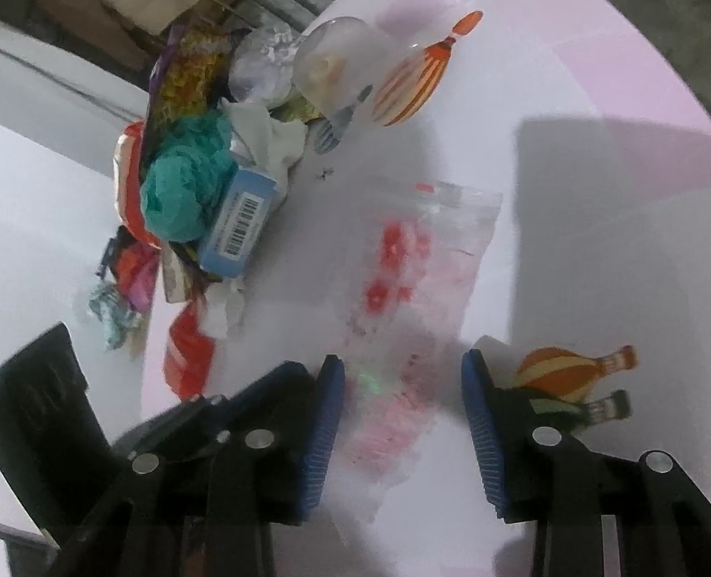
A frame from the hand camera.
Is it more than 0.27 m from the camera to the spot at pixel [280, 355]?

No

How far is the spot at pixel [302, 495] from me, looking through this camera? No need to be exact.

0.07 m

Which is nearer in depth, the spot at pixel [579, 159] or the spot at pixel [219, 158]?

The spot at pixel [579, 159]

The spot at pixel [410, 41] — depth? No need to be exact.

0.22 m

How far does the camera sit from the spot at pixel [489, 203]? No need to be exact.

0.14 m

Where along the depth axis is the spot at pixel [400, 445], counting from the camera? No need to be exact.

0.14 m

